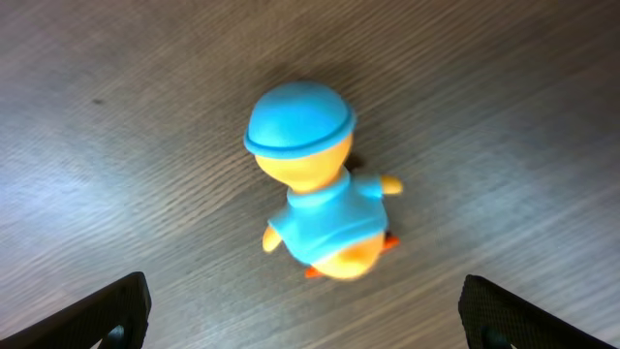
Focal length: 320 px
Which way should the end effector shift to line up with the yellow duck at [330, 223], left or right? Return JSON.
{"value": "right"}
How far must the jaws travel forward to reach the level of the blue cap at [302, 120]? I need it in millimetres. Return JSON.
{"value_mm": 63}
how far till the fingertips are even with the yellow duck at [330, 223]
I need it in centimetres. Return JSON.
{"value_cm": 5.8}
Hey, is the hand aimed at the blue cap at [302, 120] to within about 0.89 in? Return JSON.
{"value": false}
